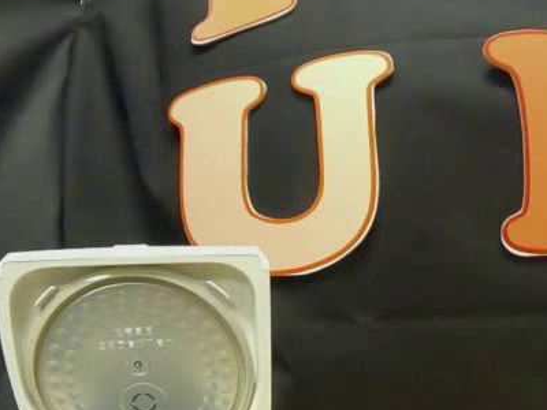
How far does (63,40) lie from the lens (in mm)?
897

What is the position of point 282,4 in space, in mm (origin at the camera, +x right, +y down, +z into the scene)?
(0, -370, 643)

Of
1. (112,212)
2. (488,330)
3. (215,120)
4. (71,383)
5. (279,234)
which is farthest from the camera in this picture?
(112,212)

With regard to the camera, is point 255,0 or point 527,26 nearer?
point 527,26

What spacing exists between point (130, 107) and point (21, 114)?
23.1 cm

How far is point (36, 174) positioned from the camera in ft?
2.45

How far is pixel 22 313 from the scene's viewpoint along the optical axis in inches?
12.52

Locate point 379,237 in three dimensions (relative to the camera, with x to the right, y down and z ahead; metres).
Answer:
(0.122, 0.041, 0.493)

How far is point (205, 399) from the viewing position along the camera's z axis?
364mm

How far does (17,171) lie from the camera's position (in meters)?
0.71

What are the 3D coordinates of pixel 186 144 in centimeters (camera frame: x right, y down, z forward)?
(-13.3, -10.7, 65.4)

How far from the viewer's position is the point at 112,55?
856 millimetres

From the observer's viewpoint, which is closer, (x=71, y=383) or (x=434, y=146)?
(x=71, y=383)

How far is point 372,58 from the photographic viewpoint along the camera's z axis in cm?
52.4

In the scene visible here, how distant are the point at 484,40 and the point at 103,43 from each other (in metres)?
0.79

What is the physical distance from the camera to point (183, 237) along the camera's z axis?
65.1cm

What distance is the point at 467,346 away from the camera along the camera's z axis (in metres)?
0.44

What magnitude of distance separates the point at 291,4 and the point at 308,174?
33.3cm

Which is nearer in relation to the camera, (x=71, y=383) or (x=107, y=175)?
(x=71, y=383)

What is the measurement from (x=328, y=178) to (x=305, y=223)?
6.9 cm

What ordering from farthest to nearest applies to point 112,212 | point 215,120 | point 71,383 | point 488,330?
1. point 112,212
2. point 215,120
3. point 488,330
4. point 71,383

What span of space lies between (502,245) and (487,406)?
0.23 meters

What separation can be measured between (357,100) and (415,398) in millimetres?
431
